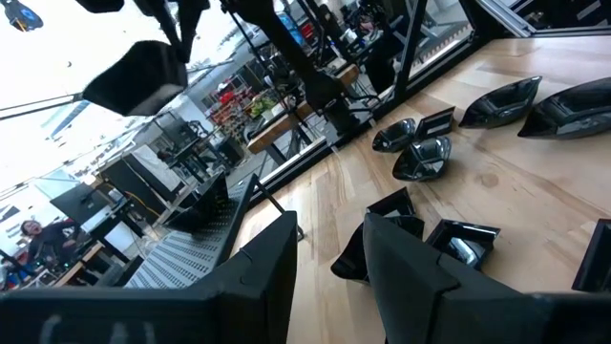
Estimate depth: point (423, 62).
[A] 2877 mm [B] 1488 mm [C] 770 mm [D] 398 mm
[C] 770 mm
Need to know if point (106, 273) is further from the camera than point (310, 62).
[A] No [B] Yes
[B] Yes
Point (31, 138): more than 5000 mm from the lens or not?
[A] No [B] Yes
[A] No
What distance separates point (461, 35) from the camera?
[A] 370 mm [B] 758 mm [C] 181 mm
[B] 758 mm
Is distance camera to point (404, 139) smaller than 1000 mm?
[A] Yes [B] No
[A] Yes
